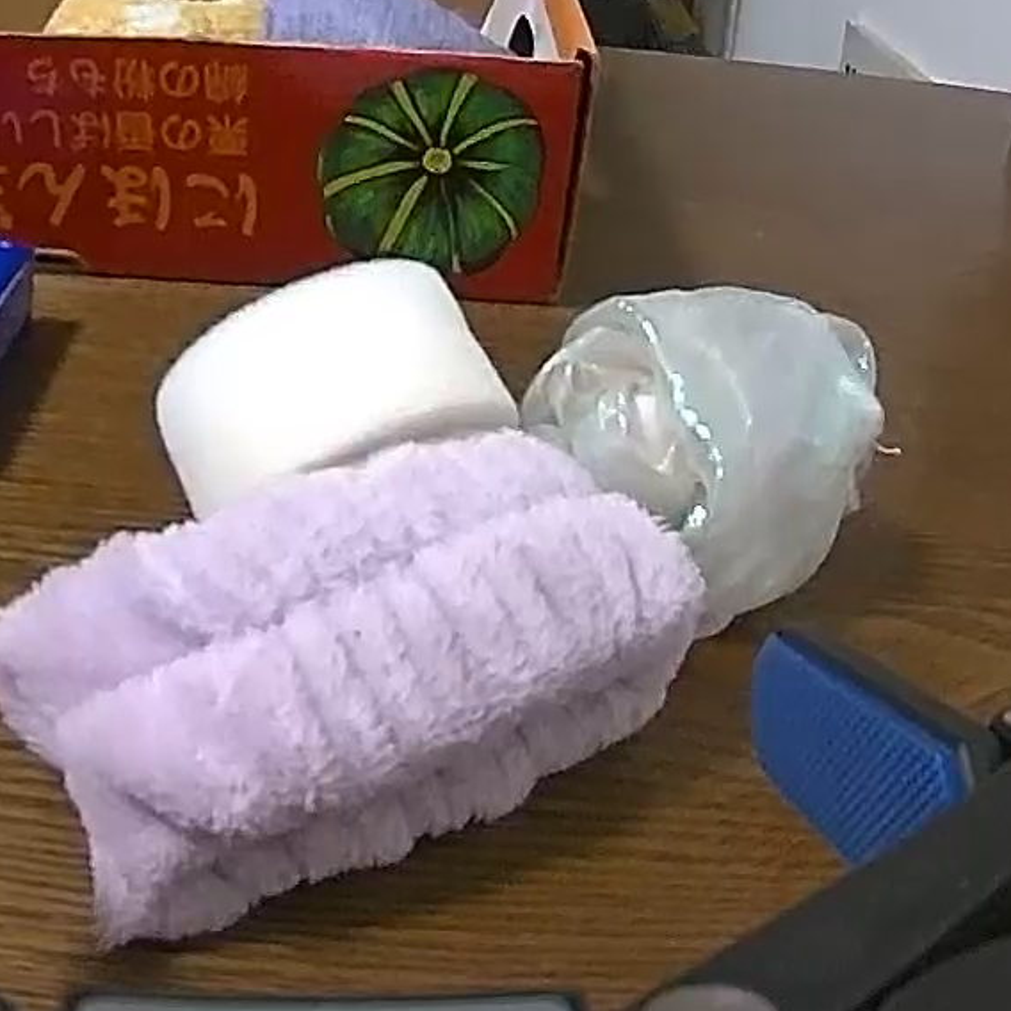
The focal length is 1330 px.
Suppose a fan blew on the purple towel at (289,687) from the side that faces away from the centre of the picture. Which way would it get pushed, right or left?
Right.
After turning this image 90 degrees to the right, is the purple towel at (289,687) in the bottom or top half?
Top.
